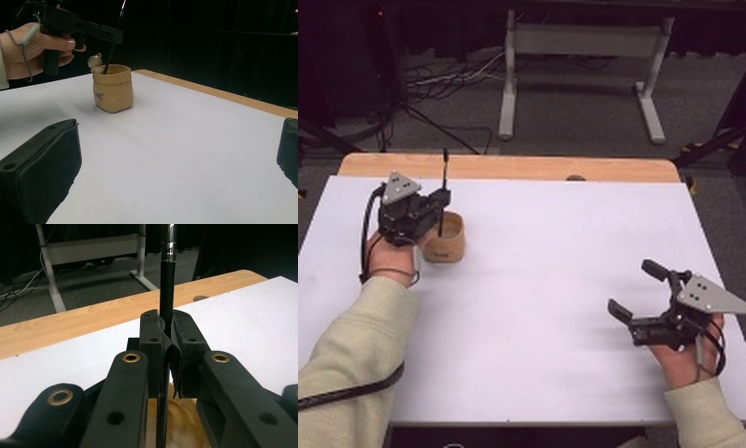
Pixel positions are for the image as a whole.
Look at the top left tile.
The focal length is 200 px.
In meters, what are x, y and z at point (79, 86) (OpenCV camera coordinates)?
(-0.184, -0.068, 0.551)

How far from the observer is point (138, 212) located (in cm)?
19.7

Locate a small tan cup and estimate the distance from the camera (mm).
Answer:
(113, 89), 377 mm

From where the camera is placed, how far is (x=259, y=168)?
0.24 m

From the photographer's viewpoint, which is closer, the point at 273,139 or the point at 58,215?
the point at 58,215

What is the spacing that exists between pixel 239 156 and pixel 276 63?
72.98 inches

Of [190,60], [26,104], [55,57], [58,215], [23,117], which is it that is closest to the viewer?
[58,215]

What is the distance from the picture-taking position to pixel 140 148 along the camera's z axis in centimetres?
29.0

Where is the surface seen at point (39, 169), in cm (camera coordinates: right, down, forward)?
(-3.2, 1.7, 6.2)

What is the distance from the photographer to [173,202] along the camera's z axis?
0.20 m

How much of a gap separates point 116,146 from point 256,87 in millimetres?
1962

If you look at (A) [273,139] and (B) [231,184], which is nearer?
(B) [231,184]

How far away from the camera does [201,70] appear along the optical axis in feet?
5.57

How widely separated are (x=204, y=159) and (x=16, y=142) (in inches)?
10.91

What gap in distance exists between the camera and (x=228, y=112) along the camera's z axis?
1.271 feet

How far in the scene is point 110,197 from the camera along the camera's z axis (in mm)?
215

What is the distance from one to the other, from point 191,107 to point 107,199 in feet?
0.84

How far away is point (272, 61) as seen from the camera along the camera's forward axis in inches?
68.82
